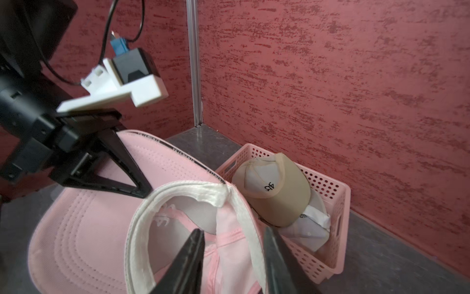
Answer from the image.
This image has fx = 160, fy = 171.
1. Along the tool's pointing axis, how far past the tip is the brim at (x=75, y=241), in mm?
approx. 53mm
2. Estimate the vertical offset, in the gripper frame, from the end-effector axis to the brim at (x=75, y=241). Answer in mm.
83mm down
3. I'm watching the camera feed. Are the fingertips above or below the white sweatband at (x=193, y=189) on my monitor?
below
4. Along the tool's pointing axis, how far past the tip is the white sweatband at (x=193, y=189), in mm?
approx. 83mm
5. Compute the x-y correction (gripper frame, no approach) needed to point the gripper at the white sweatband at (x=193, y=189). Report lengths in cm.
4.6cm to the left, 3.9cm down
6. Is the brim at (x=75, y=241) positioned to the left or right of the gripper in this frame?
left
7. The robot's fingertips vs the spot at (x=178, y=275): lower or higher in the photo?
higher
